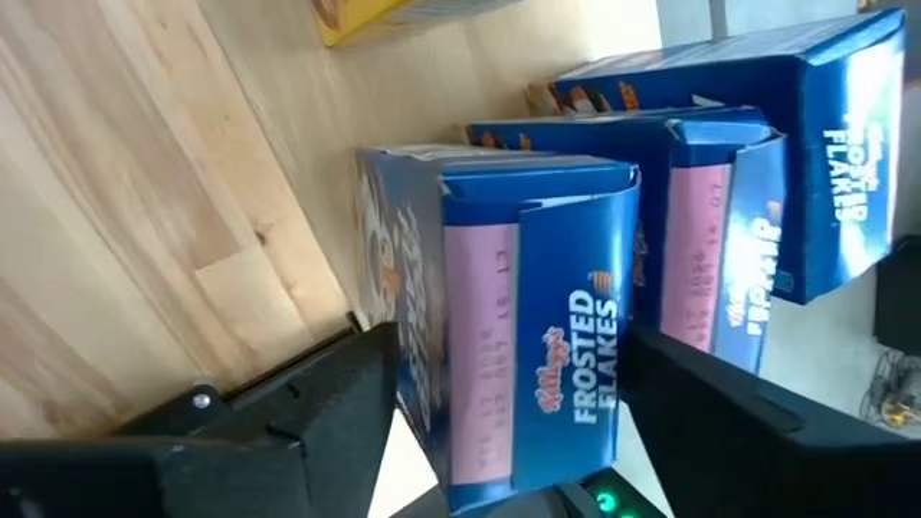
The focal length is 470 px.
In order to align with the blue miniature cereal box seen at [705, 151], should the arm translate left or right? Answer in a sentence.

The blue miniature cereal box seen at [705, 151] is positioned to the gripper's right.

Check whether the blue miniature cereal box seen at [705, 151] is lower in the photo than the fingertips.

No.

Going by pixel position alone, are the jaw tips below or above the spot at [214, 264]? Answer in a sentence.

The jaw tips appear below the spot at [214, 264] in the picture.

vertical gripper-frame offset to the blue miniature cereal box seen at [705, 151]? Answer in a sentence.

The tool-frame vertical offset from the gripper line to the blue miniature cereal box seen at [705, 151] comes out to 4.2 cm up.

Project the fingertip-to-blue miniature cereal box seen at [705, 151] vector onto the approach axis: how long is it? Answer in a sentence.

The gripper's remaining advance to be level with the blue miniature cereal box seen at [705, 151] is 0.6 cm.

